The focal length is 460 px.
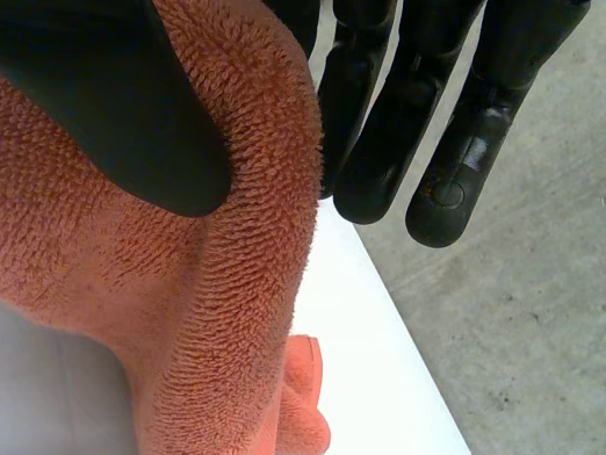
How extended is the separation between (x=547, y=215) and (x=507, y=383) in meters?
0.234

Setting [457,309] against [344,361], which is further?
[457,309]

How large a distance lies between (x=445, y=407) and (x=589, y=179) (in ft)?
1.198

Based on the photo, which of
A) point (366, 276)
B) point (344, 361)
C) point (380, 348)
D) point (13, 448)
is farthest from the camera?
point (366, 276)

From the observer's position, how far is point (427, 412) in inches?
22.97

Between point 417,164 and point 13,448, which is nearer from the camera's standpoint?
point 13,448

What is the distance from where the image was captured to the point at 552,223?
0.620m

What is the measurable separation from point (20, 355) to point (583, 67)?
0.726m

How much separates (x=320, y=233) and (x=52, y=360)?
1.436 feet

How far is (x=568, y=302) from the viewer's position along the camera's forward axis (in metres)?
0.591

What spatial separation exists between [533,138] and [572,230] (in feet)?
0.465

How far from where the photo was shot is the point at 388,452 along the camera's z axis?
45.2cm

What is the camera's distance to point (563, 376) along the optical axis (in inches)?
22.76

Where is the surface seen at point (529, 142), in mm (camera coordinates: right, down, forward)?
(323, -122, 655)

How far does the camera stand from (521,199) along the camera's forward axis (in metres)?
0.647

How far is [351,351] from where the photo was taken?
1.680 feet

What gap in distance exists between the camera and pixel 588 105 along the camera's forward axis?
621 millimetres

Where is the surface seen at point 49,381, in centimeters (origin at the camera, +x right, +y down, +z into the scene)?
(-13.3, 8.0, 23.4)

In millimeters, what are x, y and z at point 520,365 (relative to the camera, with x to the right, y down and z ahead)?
(290, 184, 609)

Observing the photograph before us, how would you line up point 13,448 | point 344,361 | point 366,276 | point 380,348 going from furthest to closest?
point 366,276 → point 380,348 → point 344,361 → point 13,448

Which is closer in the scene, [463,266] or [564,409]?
[564,409]

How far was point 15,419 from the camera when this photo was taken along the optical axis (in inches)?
8.34

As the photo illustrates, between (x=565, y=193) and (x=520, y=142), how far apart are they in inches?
3.85
